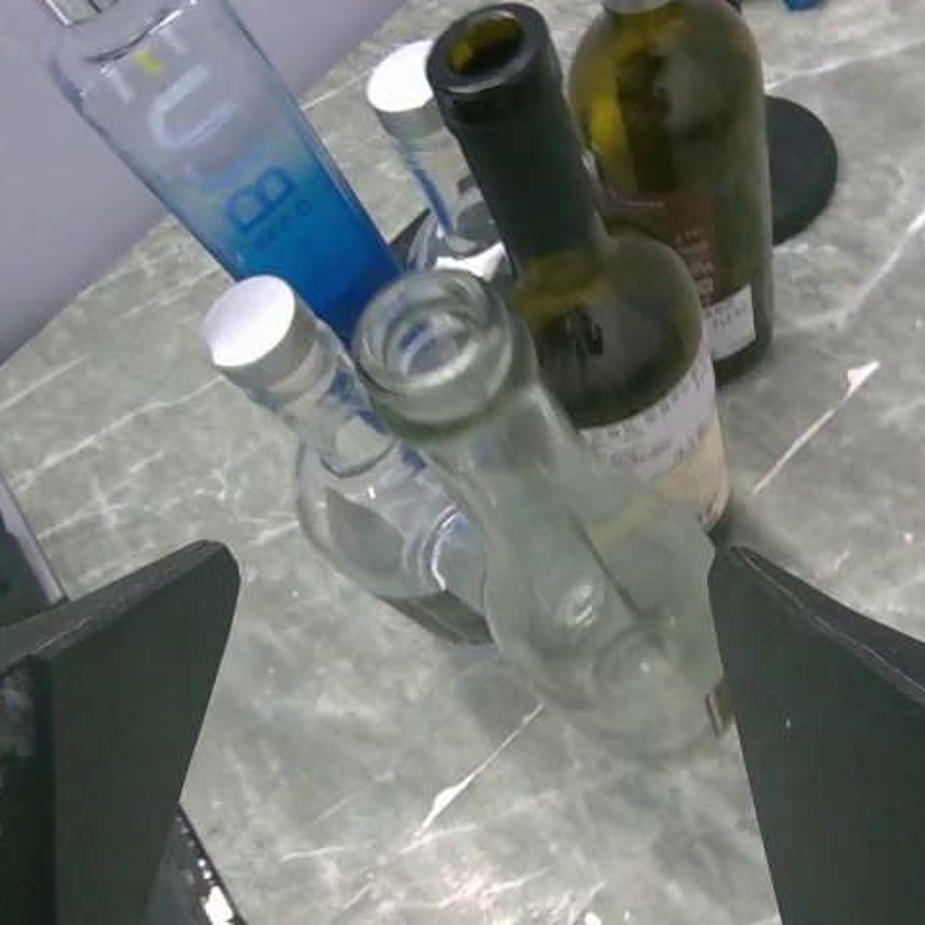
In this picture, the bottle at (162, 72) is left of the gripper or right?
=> Left.
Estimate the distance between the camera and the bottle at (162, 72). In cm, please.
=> 26.7 centimeters.
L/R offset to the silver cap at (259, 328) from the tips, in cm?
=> 6.4 centimeters left.
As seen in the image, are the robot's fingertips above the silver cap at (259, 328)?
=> No.
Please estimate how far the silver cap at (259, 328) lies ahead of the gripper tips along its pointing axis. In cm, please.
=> 10.3 centimeters.
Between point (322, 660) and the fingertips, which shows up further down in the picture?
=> Point (322, 660).
